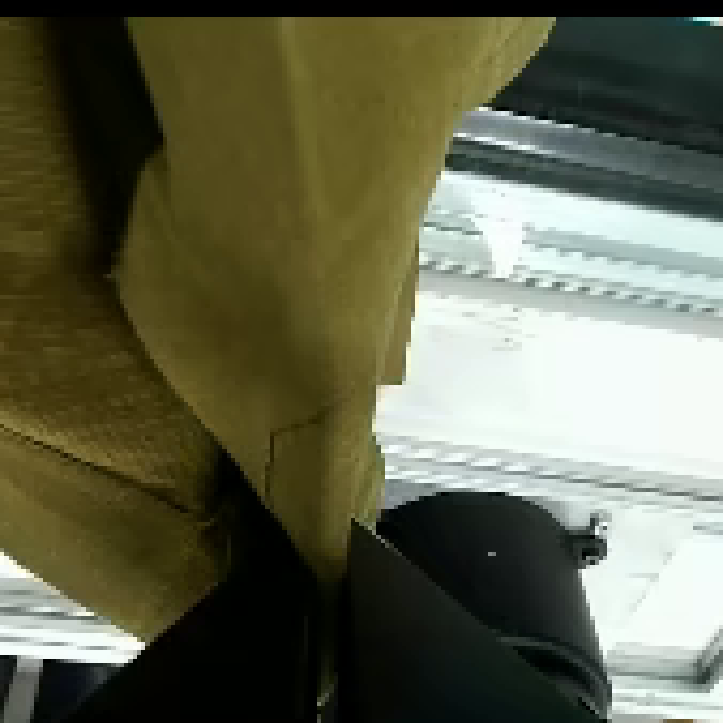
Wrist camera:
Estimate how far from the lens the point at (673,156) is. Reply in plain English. The depth of the point at (673,156) is 33.9 cm.
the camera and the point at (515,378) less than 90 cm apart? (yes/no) yes
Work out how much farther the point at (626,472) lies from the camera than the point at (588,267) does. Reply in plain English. Depth-wise, the point at (626,472) exceeds the point at (588,267) by 6.2 cm.
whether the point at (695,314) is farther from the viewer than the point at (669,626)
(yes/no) no
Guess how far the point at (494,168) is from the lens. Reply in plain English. The point at (494,168) appears at a camera distance of 33.8 cm.
